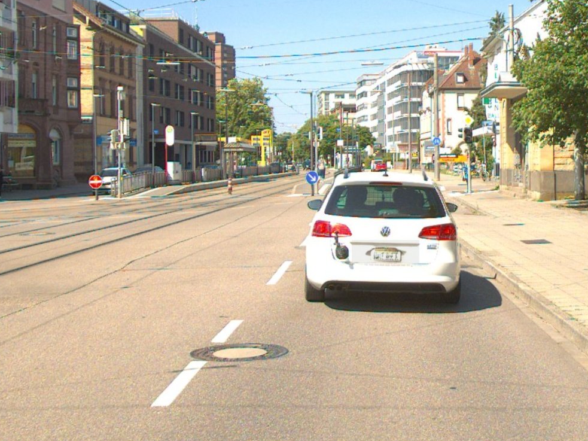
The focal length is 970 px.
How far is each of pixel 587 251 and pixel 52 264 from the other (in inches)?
350

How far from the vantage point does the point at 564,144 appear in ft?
115

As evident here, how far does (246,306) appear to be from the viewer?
10764mm

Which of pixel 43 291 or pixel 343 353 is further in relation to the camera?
pixel 43 291

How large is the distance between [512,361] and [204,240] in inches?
538

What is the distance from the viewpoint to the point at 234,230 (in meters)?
23.8

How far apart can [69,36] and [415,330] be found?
224 ft

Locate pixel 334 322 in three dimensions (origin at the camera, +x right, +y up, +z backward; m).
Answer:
(0.41, -0.95, -9.58)

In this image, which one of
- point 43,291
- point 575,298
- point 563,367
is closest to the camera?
point 563,367

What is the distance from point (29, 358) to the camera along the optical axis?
8.21 metres

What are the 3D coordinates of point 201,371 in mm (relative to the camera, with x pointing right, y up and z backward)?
(-671, -1062, -7351)

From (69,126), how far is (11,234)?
50634 mm

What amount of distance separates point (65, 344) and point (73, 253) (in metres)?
10.1

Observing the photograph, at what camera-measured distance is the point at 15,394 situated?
6931 mm

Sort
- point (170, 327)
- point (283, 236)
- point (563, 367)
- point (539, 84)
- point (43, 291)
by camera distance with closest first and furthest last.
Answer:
point (563, 367) < point (170, 327) < point (43, 291) < point (283, 236) < point (539, 84)

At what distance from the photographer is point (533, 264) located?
14246mm

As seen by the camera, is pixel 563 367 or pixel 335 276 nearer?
pixel 563 367

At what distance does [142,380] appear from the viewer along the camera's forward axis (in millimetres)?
7140

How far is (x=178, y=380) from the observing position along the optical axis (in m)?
7.03

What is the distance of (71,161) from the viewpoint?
74.3 metres

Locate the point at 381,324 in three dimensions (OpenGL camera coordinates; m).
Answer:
(0.86, -0.96, -9.44)

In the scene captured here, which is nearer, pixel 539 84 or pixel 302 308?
pixel 302 308

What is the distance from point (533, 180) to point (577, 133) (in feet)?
21.6
